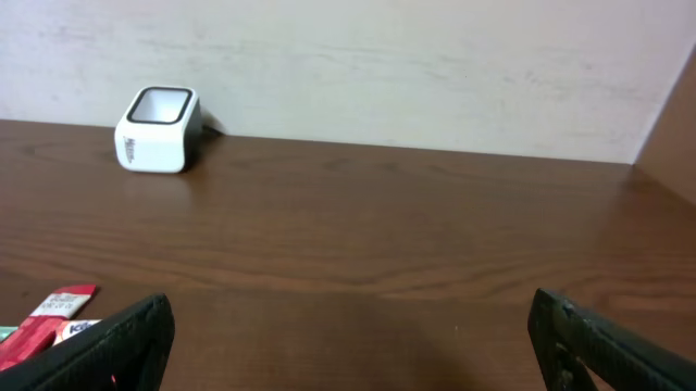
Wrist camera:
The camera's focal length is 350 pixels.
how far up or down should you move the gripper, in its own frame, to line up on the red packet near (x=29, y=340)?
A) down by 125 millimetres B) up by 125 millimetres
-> A
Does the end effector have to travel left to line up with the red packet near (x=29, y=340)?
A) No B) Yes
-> B
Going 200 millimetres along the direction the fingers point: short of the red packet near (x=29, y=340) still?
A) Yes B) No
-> B
